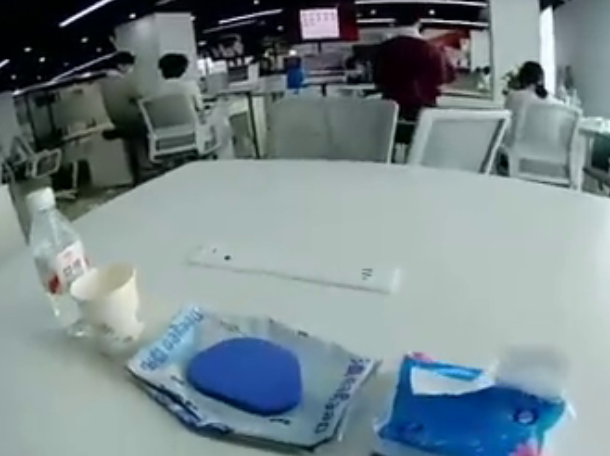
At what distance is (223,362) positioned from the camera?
33.7cm

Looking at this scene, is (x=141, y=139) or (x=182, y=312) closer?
(x=182, y=312)

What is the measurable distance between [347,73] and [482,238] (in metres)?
3.333

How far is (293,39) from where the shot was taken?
11.047 ft

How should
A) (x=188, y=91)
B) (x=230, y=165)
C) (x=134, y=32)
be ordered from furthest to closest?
1. (x=134, y=32)
2. (x=188, y=91)
3. (x=230, y=165)

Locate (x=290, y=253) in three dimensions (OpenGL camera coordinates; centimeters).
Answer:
(-2.1, -3.6, -57.2)

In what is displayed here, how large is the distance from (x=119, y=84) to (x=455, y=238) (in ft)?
12.098

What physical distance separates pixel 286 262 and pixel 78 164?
4.590 meters

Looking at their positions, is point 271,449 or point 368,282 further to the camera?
point 368,282

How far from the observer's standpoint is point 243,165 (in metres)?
1.128

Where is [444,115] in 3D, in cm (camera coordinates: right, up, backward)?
(42.0, 34.9, -110.6)

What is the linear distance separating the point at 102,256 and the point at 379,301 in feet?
1.561

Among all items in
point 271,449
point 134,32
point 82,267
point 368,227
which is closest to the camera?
point 271,449

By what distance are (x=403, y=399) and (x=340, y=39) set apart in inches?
141.60

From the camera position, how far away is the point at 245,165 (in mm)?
1124

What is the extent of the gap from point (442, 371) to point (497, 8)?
5646 millimetres

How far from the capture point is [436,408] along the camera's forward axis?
25.0 cm

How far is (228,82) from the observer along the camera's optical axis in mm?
4086

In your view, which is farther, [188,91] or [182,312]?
[188,91]

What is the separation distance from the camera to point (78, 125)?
4.423 meters

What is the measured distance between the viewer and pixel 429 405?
25.2cm

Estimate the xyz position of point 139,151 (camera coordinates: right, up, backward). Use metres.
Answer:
(-1.582, 0.808, -3.577)

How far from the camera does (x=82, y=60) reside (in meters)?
4.834
